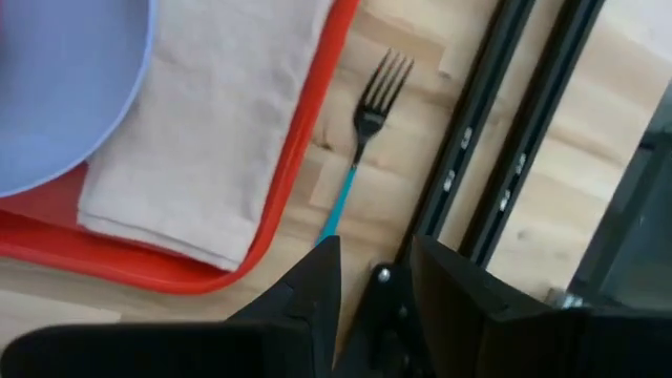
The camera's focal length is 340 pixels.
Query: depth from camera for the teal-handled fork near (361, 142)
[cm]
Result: 27 cm
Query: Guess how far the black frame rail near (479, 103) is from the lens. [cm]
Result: 26 cm
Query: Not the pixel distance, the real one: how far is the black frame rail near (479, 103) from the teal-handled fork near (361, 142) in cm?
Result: 10 cm
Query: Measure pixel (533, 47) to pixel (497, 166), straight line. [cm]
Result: 10 cm
